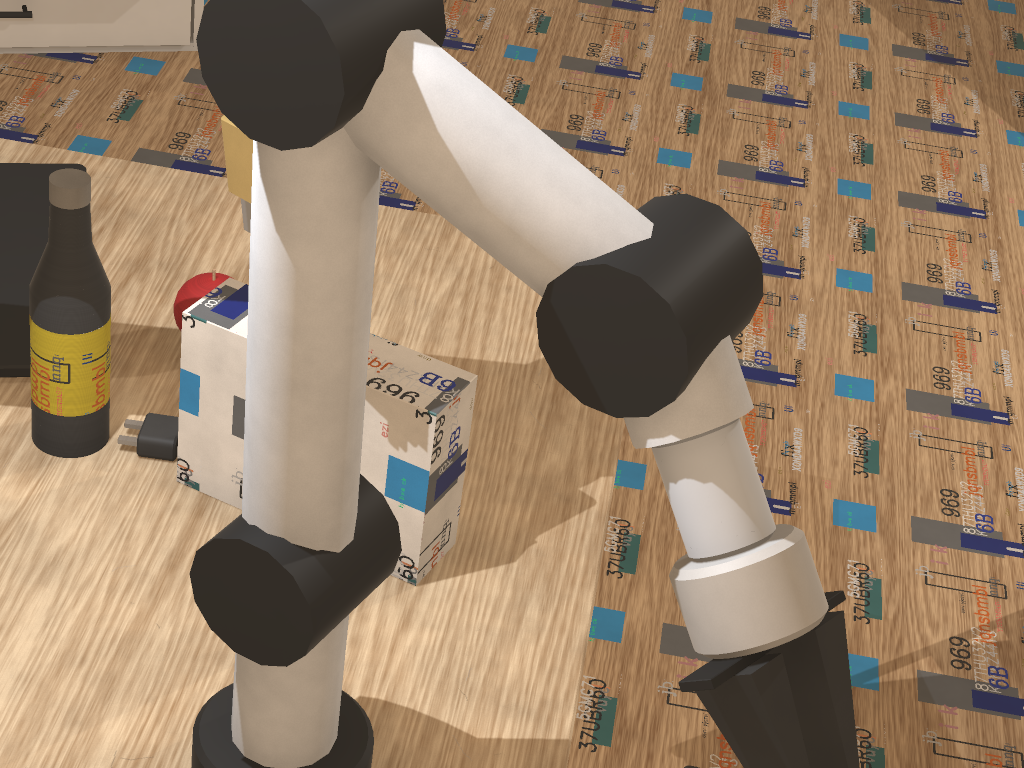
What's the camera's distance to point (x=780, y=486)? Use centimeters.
The camera is 269 centimetres from point (x=780, y=486).
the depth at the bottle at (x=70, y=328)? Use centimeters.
About 151 centimetres from the camera.
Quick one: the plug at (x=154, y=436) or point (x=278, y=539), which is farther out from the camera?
Farther: the plug at (x=154, y=436)
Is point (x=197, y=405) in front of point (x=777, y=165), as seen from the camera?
yes
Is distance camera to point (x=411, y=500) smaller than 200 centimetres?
yes
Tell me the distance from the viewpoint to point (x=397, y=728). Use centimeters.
137 centimetres from the camera.
